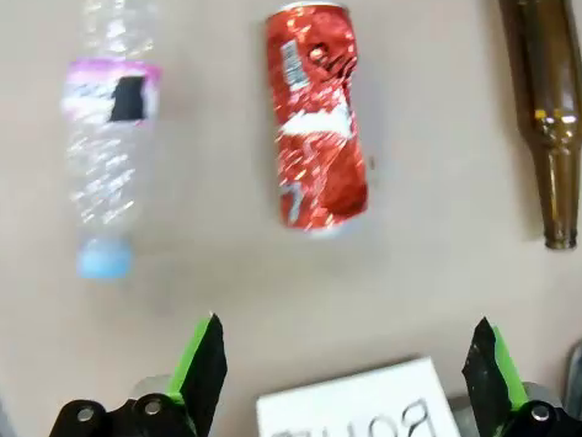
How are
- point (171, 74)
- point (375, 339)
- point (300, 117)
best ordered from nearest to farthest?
point (300, 117)
point (171, 74)
point (375, 339)

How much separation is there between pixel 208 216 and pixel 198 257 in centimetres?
2.9

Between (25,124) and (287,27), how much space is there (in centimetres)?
19.5

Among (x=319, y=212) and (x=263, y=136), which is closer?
(x=319, y=212)

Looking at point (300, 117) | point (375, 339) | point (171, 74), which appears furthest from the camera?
point (375, 339)

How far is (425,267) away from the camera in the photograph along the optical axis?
0.31 m

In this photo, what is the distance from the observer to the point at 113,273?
26.1cm

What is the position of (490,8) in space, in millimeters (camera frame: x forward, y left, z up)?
(286, -147, 159)

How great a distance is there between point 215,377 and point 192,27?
231mm

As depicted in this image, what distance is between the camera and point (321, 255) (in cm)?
30.2

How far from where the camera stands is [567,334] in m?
0.33

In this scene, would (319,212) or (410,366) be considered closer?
(319,212)

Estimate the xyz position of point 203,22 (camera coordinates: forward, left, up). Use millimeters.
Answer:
(275, 59, 130)

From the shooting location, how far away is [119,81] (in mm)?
230

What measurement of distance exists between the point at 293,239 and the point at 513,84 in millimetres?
196

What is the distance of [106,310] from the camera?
11.71 inches

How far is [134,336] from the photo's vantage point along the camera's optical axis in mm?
302

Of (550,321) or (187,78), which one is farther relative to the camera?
(550,321)

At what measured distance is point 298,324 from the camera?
0.31 m

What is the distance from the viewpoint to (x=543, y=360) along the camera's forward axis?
331 millimetres

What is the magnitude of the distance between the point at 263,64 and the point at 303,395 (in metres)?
0.23

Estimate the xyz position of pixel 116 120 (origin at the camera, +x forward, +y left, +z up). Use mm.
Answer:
(233, 98, 55)

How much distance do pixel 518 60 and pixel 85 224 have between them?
0.30 metres
